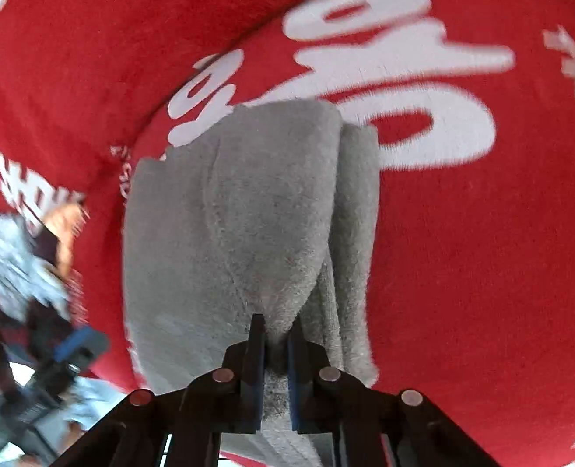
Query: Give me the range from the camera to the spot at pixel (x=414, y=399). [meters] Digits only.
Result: 0.061
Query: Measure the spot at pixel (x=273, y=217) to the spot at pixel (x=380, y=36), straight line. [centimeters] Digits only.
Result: 15.1
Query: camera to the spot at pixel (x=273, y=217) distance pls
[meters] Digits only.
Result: 0.121
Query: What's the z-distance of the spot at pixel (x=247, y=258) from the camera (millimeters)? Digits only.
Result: 124
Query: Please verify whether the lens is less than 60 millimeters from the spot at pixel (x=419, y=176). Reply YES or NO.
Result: NO
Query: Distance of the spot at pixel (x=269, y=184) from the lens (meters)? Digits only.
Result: 0.127
